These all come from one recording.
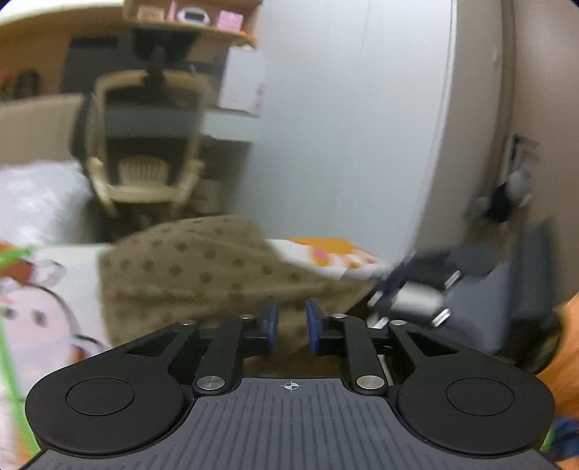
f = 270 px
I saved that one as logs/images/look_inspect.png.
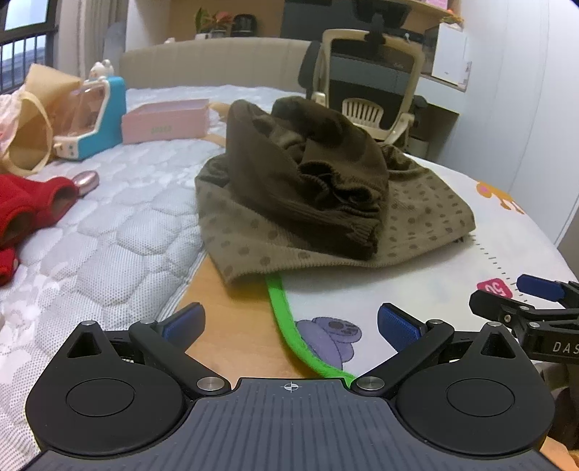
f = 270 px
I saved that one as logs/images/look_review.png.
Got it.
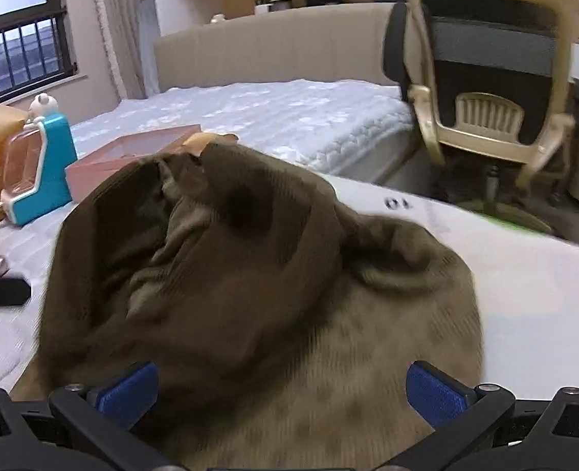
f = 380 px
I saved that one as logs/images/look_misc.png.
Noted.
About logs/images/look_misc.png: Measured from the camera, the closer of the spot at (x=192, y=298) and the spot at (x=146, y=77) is the spot at (x=192, y=298).
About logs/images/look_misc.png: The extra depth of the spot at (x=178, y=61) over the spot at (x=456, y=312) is 1.61 metres.
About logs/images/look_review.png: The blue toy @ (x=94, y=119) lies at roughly 0.43 metres from the camera.
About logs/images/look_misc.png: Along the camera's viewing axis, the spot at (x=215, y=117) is 1.04 metres out.
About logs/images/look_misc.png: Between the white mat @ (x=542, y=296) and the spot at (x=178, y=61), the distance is 2.03 metres.
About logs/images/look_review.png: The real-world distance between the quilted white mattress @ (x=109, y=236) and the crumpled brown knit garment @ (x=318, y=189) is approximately 0.23 metres.
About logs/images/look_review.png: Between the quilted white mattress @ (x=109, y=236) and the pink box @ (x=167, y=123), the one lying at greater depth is the pink box.
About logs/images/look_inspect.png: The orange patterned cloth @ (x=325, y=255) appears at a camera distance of 0.47 metres.
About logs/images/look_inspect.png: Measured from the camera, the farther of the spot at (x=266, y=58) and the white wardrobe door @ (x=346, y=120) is the spot at (x=266, y=58).
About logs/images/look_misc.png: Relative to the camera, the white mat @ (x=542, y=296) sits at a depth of 0.27 metres.
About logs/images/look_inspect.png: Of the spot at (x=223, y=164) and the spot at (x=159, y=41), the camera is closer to the spot at (x=159, y=41).
